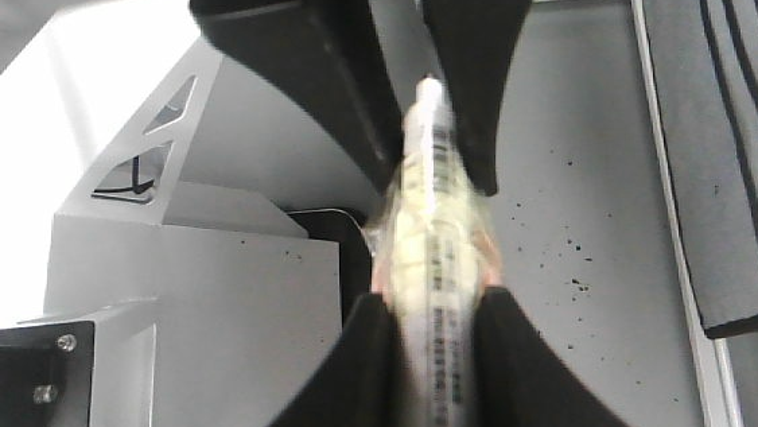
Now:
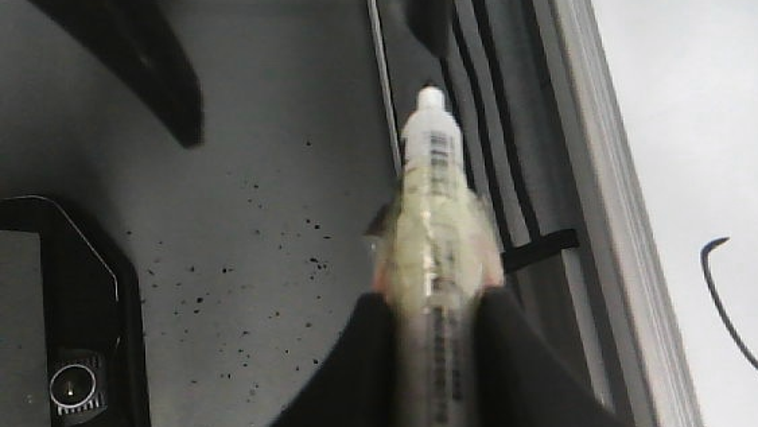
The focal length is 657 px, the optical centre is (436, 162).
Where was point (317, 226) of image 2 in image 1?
[578, 248]
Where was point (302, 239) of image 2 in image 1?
[563, 259]
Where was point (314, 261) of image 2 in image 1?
[575, 283]
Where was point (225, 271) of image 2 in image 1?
hidden
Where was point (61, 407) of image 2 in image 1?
hidden
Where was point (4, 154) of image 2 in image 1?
[313, 172]
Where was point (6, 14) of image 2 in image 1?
hidden
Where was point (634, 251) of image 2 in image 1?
out of view
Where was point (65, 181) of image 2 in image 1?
[358, 196]
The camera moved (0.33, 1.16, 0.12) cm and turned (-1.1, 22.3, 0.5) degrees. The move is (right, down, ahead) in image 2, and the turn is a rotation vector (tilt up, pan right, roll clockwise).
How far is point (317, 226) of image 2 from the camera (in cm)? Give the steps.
Same point in image 1: (578, 248)
Lens distortion: small
With the camera's turn undone = (578, 248) rotated by (1.1, -22.3, -0.5) degrees = (320, 234)
Shift in y = 234 - 226 = 8 px, too small to triangulate
Depth ≈ 108.9 cm
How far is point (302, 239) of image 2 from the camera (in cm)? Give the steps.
Same point in image 1: (563, 259)
Lens distortion: small
With the camera's turn undone = (563, 259) rotated by (1.1, -22.3, -0.5) degrees = (305, 246)
Shift in y = 246 - 239 = 7 px, too small to triangulate
Depth ≈ 107.6 cm
